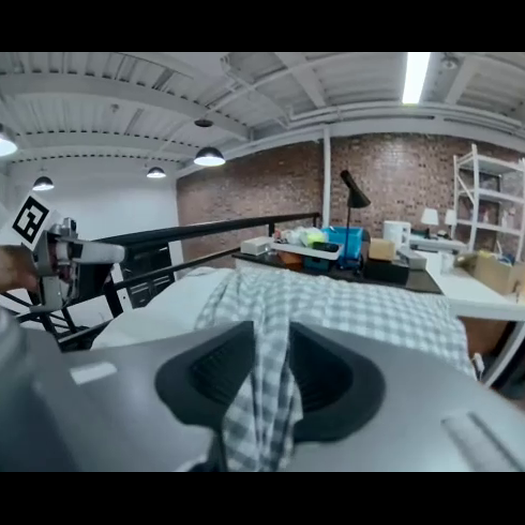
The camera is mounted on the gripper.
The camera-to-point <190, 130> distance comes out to 2.96 meters.
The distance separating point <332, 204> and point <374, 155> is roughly 1.11 meters.
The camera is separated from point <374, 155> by 1.94 meters.
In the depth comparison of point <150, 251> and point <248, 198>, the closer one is point <248, 198>.
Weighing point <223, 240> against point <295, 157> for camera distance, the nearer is point <295, 157>.
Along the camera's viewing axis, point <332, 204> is 2.62 meters out.
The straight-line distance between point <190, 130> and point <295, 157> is 2.62 meters.
